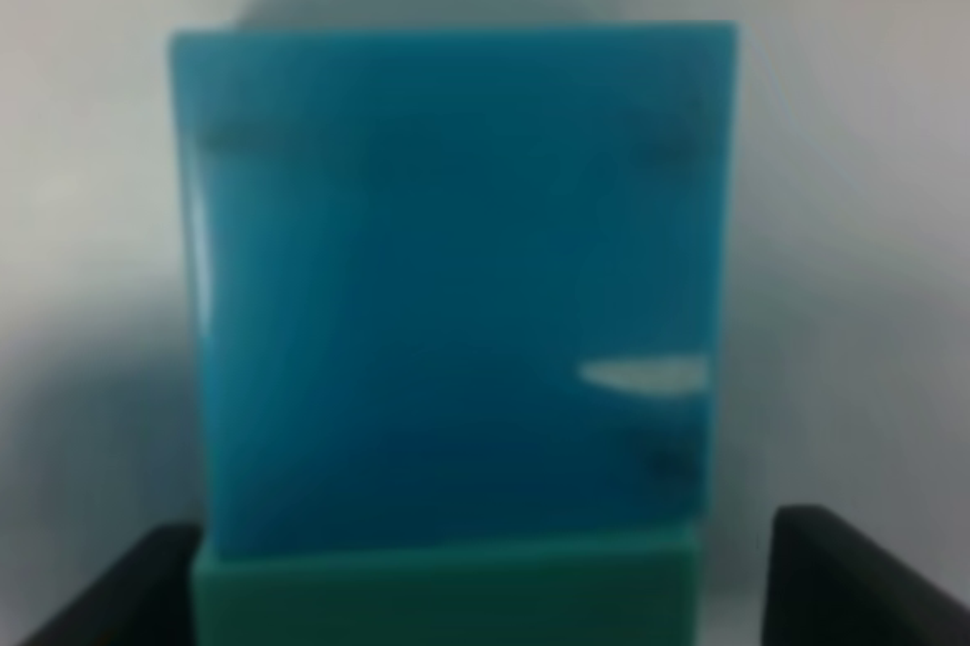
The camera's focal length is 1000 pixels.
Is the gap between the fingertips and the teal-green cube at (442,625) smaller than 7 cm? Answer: Yes.
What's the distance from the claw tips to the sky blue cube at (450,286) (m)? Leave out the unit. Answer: 0.051
